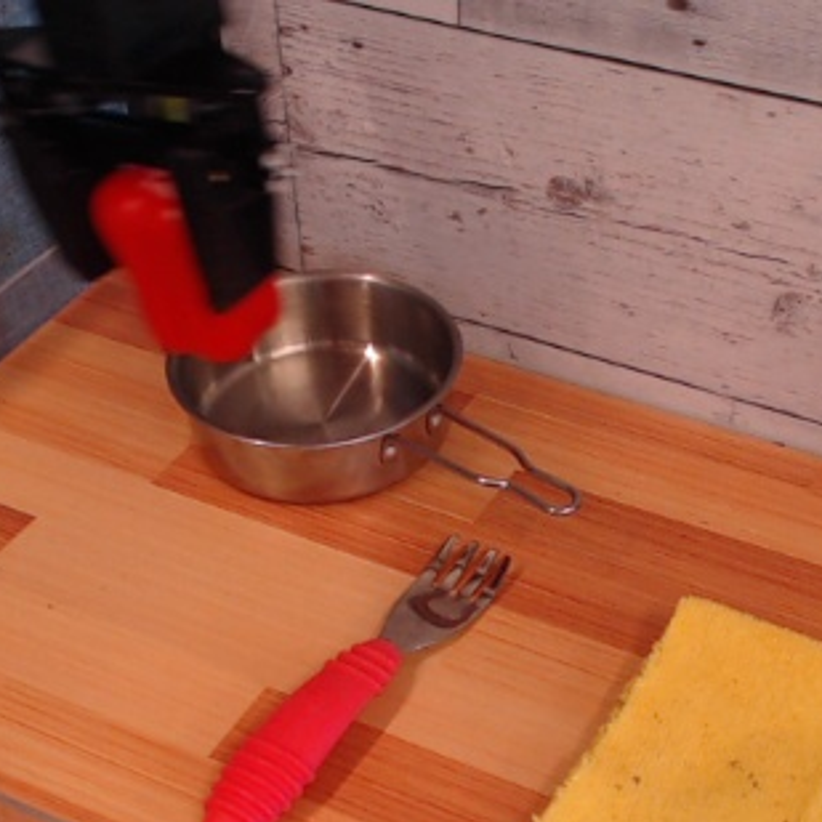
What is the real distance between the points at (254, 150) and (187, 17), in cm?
4.5
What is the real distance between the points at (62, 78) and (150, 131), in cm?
2.6
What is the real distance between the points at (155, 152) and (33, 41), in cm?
5.0
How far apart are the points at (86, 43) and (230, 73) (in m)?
0.038
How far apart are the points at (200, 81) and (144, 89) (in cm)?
1.6
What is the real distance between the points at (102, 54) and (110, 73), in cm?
0.5
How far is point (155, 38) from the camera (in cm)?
42.3
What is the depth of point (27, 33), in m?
0.452
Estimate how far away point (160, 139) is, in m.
0.432
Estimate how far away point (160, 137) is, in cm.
43.3
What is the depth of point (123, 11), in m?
0.412
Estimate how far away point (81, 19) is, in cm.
41.1
